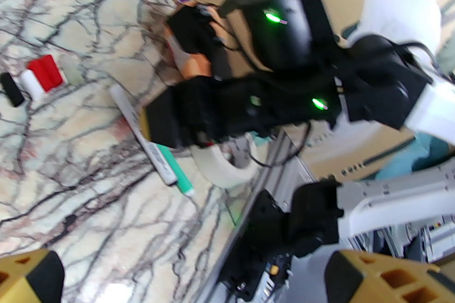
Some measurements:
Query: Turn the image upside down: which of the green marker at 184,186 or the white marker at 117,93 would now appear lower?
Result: the white marker
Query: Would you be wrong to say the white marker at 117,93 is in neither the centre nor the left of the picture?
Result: yes
